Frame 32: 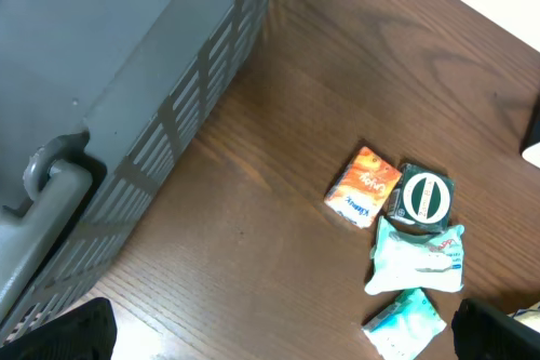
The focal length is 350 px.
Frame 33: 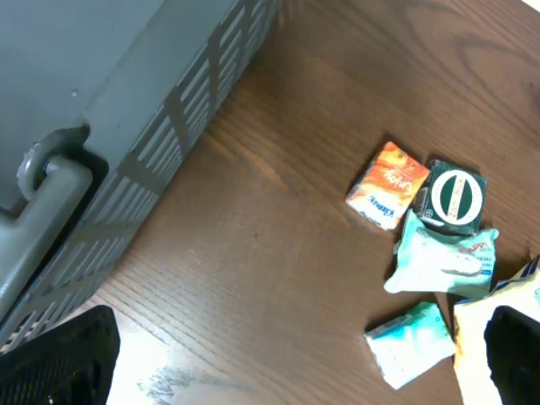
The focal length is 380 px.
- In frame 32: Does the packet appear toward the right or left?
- Right.
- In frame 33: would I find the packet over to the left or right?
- Right.
